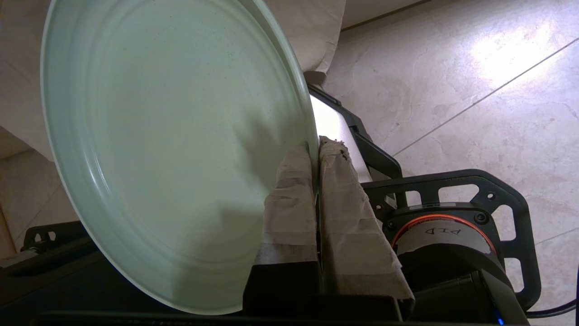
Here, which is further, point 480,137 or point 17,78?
point 480,137

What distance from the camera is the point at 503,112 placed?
634 mm

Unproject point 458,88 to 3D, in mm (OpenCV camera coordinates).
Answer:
(381, -173, 660)

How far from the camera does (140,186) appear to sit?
20.3 centimetres

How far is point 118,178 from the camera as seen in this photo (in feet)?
0.67

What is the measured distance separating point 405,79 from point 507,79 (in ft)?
0.68

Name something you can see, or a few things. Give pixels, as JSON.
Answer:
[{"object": "plate", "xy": [171, 149]}]

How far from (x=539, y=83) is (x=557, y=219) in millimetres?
291

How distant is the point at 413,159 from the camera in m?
0.72

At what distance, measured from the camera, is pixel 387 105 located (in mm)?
723

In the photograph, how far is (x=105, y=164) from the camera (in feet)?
0.67

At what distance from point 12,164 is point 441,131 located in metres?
1.83

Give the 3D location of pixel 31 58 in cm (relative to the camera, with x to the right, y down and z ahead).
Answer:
(-39.3, -16.1, 43.3)

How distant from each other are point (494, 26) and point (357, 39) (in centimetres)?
29.0

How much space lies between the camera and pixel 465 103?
2.163 ft

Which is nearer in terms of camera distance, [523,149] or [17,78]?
[17,78]

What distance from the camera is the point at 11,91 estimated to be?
1.534ft
